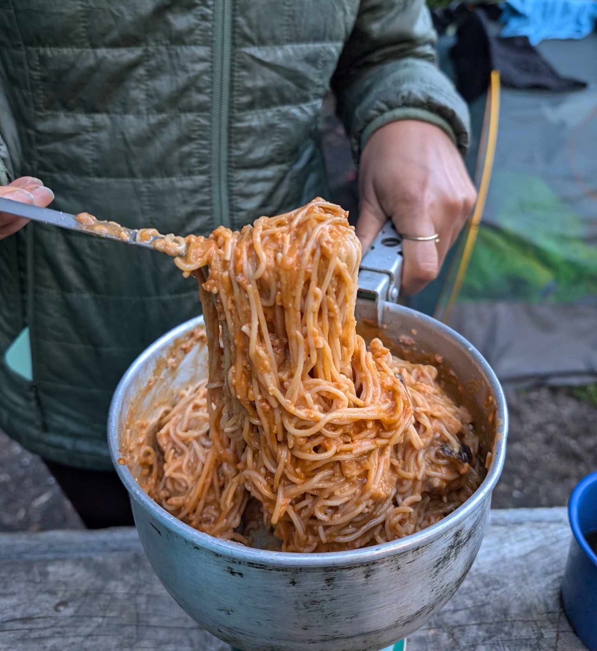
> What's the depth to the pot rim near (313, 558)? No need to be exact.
Around 15 in.
